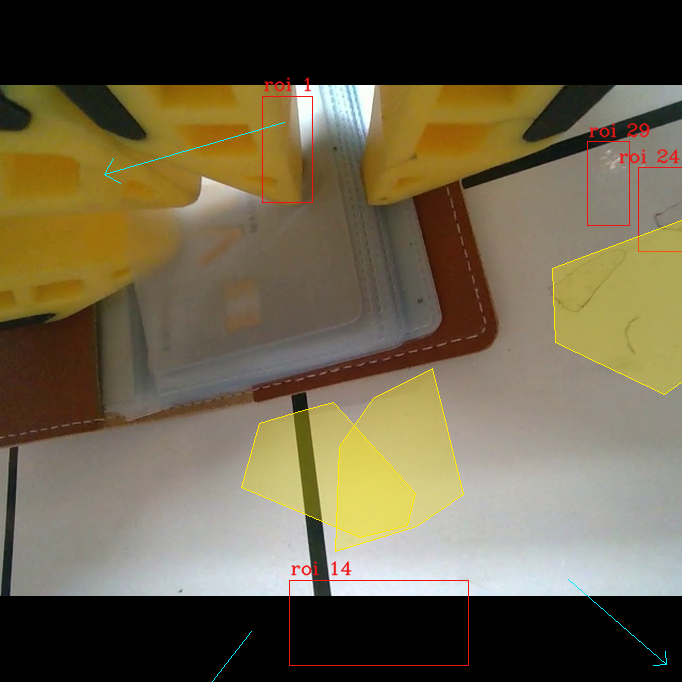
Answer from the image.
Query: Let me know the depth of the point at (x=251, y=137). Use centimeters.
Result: 6.8 centimeters
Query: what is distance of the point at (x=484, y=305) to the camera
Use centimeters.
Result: 8.3 centimeters
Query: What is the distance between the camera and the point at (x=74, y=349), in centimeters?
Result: 11.2 centimeters
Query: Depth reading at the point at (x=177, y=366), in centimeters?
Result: 9.6 centimeters
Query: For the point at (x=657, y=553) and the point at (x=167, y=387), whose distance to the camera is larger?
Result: the point at (x=167, y=387)
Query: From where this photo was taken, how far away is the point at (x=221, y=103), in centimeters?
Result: 5.7 centimeters
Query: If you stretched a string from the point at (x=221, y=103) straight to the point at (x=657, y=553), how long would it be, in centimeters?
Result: 9.9 centimeters
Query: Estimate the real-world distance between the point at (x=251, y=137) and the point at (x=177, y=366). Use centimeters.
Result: 5.3 centimeters
